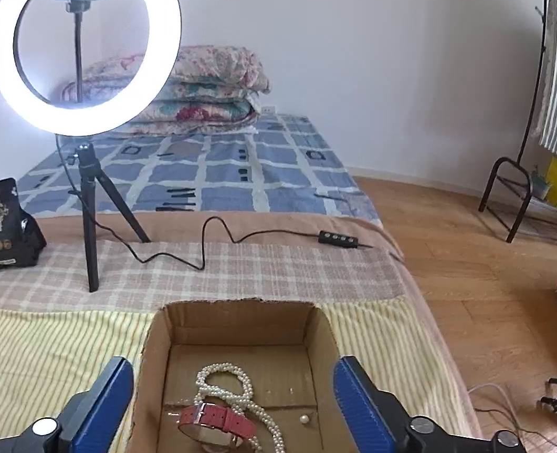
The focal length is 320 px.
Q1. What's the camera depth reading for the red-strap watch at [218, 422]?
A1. approximately 20.8 cm

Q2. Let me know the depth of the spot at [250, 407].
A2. approximately 26.2 cm

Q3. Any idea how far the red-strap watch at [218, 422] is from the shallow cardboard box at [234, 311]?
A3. approximately 12.7 cm

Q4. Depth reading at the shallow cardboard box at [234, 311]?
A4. approximately 31.9 cm

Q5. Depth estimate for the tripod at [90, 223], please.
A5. approximately 38.9 cm

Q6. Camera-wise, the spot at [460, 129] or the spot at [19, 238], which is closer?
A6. the spot at [19, 238]

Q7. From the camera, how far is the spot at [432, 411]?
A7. approximately 28.3 cm

